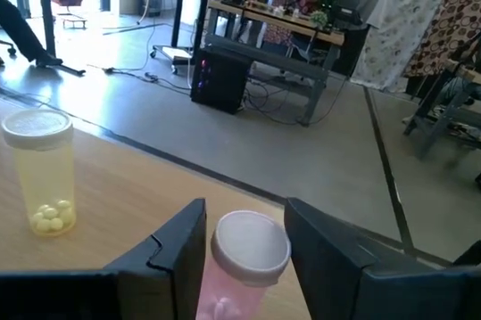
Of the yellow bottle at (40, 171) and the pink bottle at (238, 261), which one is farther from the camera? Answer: The more distant is the yellow bottle.
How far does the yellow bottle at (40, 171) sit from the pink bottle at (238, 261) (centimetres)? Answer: The distance is about 9.9 cm.
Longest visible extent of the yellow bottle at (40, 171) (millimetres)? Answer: Somewhere around 63 mm.
